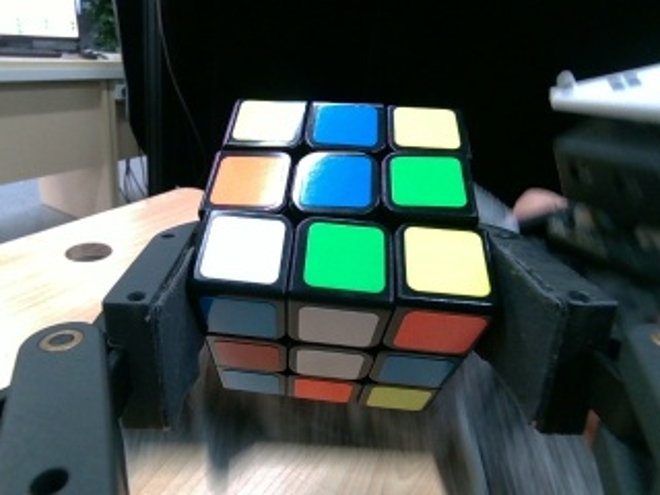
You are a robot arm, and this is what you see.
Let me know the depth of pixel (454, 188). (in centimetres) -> 9.7
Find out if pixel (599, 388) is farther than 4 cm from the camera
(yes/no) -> yes
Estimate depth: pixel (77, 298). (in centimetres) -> 39.1
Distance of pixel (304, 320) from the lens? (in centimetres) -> 9.0
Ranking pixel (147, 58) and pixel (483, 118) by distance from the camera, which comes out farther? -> pixel (147, 58)
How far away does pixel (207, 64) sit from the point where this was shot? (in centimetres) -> 136.2
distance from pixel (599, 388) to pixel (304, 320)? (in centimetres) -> 5.0
